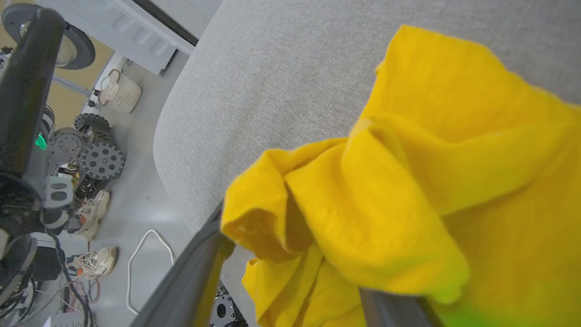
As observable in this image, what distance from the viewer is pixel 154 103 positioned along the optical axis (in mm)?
1244

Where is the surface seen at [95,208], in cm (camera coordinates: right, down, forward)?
(-103.5, 24.4, 116.6)

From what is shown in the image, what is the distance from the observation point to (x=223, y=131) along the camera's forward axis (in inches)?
8.62

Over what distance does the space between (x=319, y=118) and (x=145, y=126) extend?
1.344m

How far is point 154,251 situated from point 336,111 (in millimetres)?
963

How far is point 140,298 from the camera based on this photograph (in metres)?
0.826

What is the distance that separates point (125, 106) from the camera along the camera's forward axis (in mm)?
1390

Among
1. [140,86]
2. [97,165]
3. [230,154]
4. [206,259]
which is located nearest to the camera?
[206,259]

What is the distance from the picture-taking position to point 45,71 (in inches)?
4.52

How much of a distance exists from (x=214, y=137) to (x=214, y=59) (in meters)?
0.104

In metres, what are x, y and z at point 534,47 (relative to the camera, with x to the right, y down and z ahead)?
(0.118, -0.055, 0.100)

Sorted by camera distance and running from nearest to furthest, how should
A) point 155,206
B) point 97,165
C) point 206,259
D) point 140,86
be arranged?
point 206,259, point 155,206, point 97,165, point 140,86

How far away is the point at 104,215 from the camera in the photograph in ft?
3.930

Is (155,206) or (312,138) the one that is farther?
(155,206)

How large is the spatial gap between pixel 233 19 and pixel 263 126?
0.165 metres

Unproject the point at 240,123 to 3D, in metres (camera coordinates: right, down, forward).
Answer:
(-0.045, -0.036, 0.206)

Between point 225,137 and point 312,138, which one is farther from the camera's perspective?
point 225,137

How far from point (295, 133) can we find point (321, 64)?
0.055 meters

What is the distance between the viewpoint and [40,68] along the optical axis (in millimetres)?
113

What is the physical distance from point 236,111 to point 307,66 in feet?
0.261

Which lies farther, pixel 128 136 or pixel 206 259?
pixel 128 136

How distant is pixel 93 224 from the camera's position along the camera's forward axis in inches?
45.86

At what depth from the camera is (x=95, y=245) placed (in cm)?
114.5
